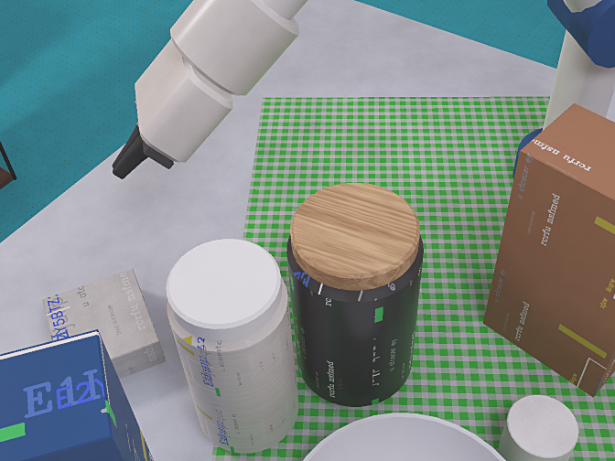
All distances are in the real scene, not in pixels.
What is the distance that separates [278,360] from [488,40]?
2020 mm

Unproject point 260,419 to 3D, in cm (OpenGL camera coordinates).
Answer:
(-3.0, -12.0, -49.3)

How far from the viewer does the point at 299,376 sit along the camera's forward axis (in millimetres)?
568

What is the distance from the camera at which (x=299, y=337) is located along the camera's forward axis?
0.52 metres

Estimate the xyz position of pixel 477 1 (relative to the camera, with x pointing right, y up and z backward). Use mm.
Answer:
(535, 723, -2442)

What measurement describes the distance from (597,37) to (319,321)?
277 millimetres

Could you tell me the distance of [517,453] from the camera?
48.7 centimetres

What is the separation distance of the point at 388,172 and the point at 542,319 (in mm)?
225

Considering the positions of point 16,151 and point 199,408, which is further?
point 16,151

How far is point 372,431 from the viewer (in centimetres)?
49.4

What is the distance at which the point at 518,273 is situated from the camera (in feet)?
1.73

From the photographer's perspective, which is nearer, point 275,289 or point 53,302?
point 275,289

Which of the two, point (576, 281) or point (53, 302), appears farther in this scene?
point (53, 302)

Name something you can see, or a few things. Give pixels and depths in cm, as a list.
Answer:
- jar (354,292): 45.2 cm
- box (590,242): 46.2 cm

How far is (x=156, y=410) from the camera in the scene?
1.828ft

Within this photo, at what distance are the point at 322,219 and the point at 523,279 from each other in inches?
6.06

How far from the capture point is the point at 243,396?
468mm

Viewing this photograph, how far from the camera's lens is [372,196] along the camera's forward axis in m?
0.48
